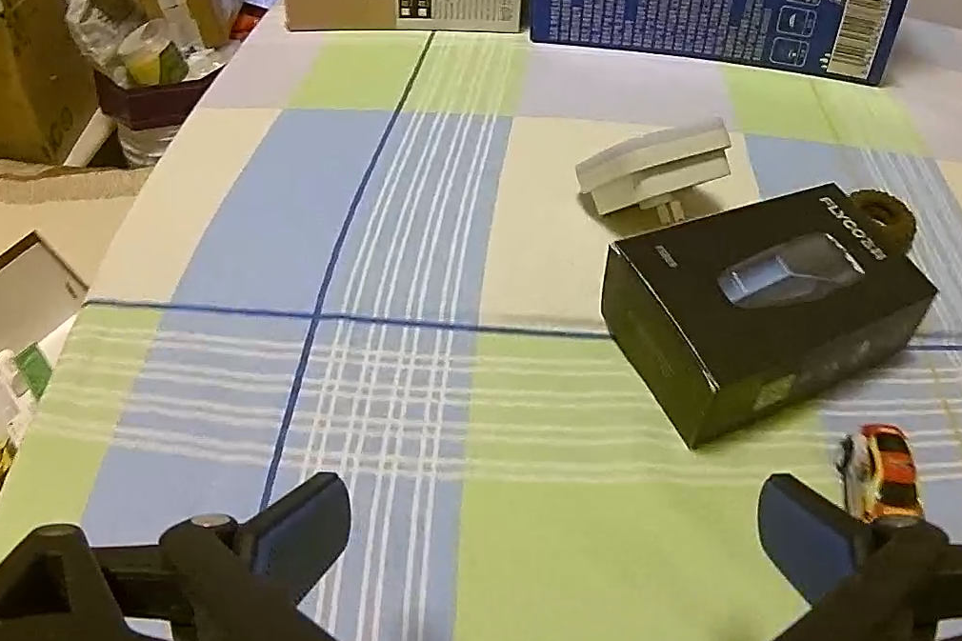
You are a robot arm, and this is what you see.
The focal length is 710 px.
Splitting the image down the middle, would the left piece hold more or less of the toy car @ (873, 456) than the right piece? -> less
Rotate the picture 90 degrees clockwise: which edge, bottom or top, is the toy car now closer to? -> bottom
